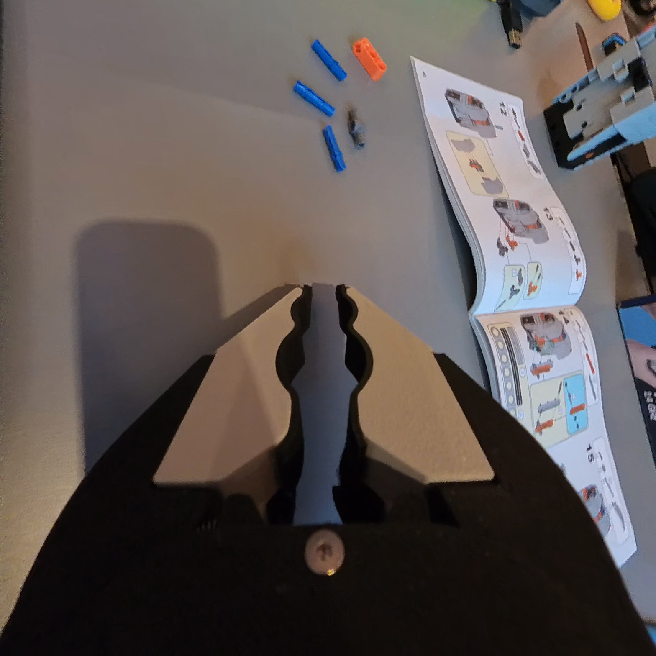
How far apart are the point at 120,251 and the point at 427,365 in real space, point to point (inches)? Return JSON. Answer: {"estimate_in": 4.5}
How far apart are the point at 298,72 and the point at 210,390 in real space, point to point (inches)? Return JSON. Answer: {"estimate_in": 7.1}
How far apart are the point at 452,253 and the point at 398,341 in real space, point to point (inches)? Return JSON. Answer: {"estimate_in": 5.4}
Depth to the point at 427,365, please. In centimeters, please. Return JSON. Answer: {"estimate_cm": 9.1}
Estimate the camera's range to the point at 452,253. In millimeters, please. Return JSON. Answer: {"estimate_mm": 212}
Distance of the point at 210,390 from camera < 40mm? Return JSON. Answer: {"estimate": false}
